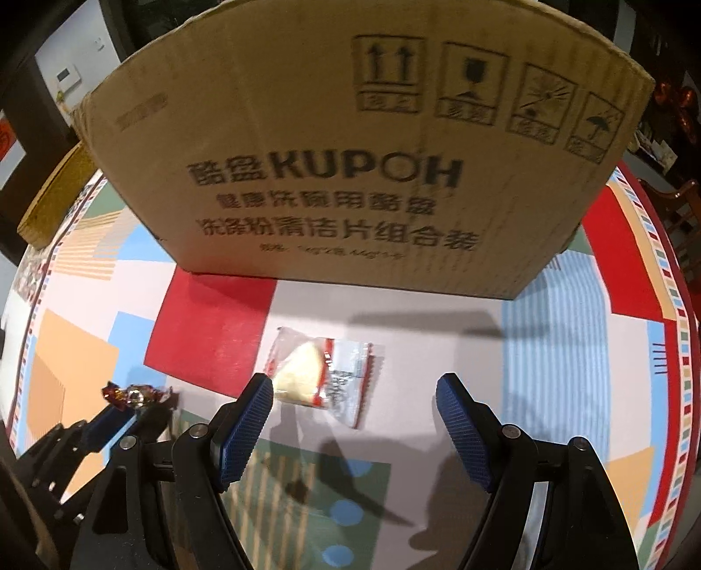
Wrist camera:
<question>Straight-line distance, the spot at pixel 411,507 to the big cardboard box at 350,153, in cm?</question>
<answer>Roughly 16.0 centimeters</answer>
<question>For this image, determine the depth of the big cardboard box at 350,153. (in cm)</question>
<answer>Roughly 7.6 centimeters</answer>
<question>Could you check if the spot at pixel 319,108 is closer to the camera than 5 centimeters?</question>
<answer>No</answer>
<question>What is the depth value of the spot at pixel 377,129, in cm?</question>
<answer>Roughly 6.6 centimeters</answer>
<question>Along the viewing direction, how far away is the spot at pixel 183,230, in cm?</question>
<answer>Roughly 12.4 centimeters</answer>
